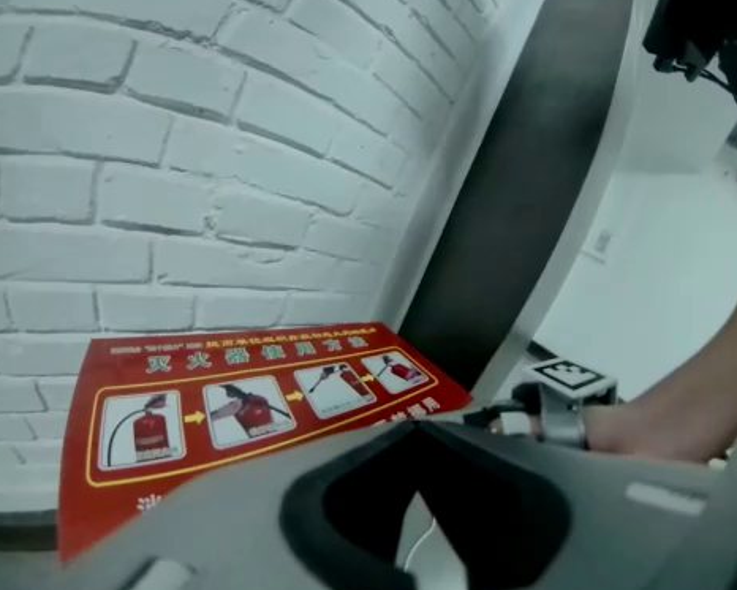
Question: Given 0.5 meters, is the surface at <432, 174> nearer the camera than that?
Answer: yes

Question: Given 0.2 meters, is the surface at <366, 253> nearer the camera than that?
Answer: no

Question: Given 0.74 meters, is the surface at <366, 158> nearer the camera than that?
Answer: yes

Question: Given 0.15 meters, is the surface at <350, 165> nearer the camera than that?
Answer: no

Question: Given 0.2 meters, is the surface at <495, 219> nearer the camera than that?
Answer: no

